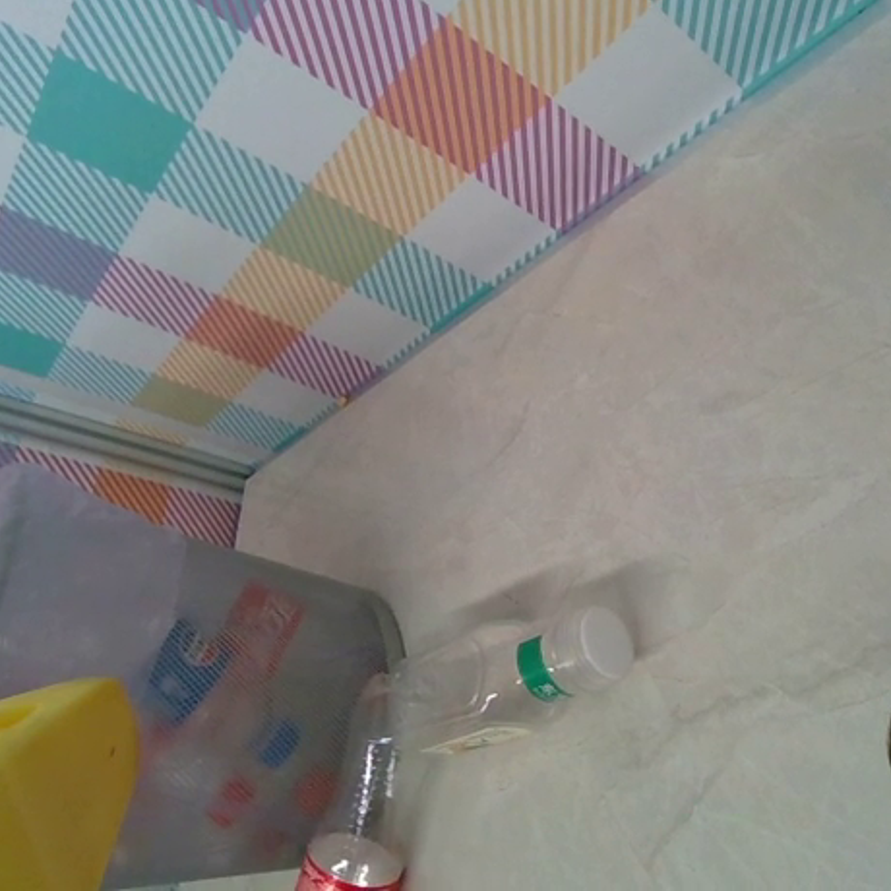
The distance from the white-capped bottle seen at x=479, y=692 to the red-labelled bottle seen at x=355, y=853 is 15.2cm.
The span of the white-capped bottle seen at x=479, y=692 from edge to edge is 6.2cm.
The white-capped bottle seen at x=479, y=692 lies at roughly 42.0cm from the camera.
